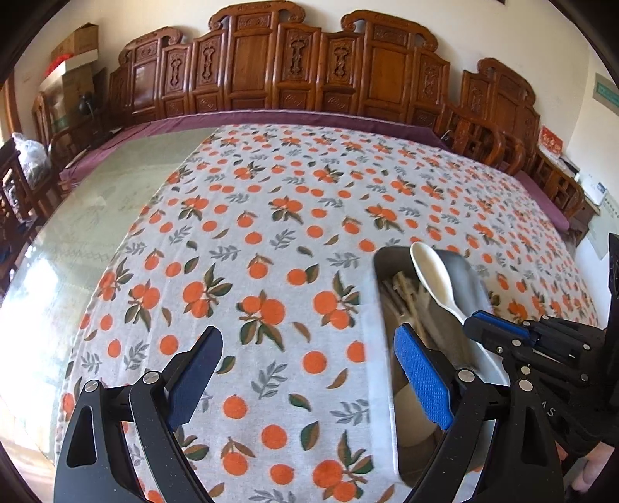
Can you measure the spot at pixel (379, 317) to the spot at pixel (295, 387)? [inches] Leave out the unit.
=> 3.6
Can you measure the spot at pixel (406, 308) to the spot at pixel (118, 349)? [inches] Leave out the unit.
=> 12.1
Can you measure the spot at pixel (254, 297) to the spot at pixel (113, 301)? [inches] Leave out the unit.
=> 7.1
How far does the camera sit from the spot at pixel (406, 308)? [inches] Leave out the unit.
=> 9.0
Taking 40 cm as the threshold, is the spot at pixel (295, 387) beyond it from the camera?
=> no
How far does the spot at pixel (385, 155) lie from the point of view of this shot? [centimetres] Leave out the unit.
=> 47.5
